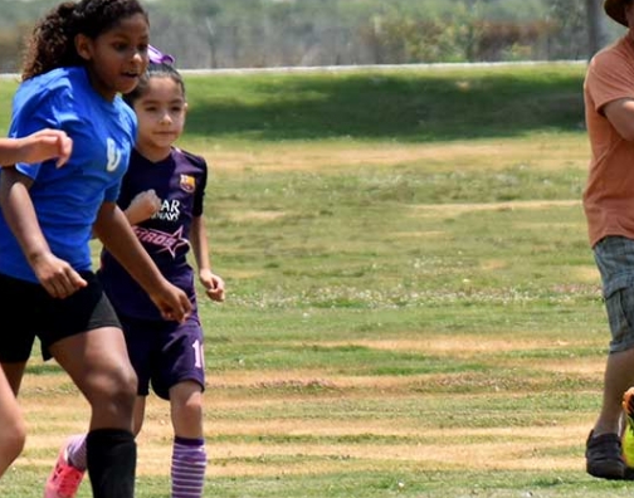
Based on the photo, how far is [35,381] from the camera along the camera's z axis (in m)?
32.8

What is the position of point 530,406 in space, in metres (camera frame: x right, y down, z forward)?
(1.33, 0.98, 28.77)

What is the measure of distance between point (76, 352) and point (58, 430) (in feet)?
47.2

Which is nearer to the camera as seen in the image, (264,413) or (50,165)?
(50,165)

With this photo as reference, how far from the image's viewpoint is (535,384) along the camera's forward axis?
1216 inches

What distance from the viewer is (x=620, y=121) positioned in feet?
64.7

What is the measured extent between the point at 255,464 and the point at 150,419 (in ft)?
15.8

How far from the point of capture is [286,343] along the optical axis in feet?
116

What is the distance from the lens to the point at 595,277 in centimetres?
4327

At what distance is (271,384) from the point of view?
1245 inches

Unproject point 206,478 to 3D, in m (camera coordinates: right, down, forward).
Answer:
(-0.54, 1.14, 22.85)

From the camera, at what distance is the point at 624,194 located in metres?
20.1

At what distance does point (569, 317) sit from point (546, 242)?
10.6m

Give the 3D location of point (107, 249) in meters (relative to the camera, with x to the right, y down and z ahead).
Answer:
(-0.72, 0.00, 15.84)

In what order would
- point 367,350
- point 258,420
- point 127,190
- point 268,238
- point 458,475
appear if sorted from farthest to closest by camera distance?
point 268,238
point 367,350
point 258,420
point 458,475
point 127,190

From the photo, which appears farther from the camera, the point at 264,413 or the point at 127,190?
the point at 264,413

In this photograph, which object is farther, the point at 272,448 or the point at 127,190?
the point at 272,448

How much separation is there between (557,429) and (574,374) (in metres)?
4.87

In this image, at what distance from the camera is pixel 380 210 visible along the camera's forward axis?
56093 mm

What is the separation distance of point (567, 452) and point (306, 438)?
272cm

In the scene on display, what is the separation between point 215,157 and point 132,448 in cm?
5560

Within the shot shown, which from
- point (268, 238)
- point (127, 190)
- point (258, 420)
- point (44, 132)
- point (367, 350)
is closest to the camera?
point (44, 132)

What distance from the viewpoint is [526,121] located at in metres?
78.7
